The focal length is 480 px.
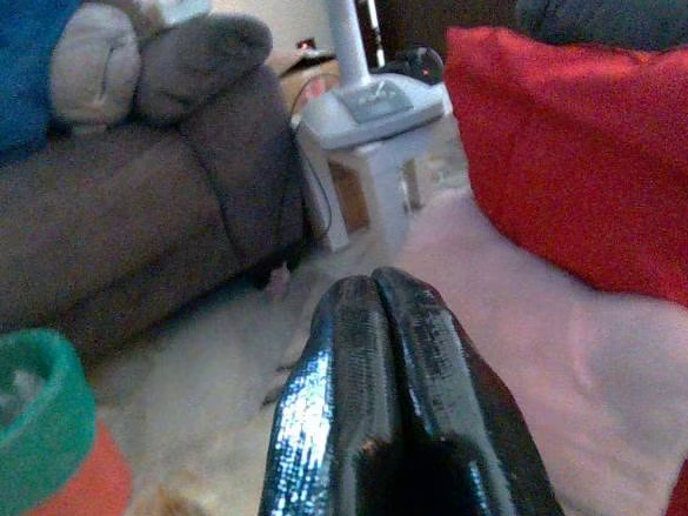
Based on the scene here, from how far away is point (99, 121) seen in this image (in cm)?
92.9

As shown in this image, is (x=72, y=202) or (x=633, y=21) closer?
(x=633, y=21)

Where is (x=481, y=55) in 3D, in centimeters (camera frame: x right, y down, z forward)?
(15.3, -22.5, 53.2)

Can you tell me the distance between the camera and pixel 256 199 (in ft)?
3.125

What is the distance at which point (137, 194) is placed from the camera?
33.09 inches

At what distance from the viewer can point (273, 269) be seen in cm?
110.9

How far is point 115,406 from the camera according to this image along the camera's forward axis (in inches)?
35.90

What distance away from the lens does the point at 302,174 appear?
97.7cm

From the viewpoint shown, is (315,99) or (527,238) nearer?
(527,238)

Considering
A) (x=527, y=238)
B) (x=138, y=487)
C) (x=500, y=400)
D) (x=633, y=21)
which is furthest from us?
(x=138, y=487)

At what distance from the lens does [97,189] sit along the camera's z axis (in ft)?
2.732

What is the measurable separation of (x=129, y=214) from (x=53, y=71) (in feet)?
1.034

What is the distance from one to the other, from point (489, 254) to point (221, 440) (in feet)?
1.814

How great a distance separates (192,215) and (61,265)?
245 millimetres

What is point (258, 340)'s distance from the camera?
39.41 inches

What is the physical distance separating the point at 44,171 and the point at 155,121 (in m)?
0.214

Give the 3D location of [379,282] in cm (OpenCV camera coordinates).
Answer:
(0.6, 0.4, 8.5)

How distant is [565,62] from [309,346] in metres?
0.463

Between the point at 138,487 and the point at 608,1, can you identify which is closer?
the point at 608,1

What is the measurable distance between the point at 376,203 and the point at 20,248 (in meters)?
0.627

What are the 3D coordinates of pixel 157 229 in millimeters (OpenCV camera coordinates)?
(-340, -51, 866)

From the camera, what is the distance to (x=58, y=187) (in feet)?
2.730

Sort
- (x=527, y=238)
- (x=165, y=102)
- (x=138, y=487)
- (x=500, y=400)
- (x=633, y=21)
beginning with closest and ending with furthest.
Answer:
(x=500, y=400) < (x=633, y=21) < (x=527, y=238) < (x=138, y=487) < (x=165, y=102)
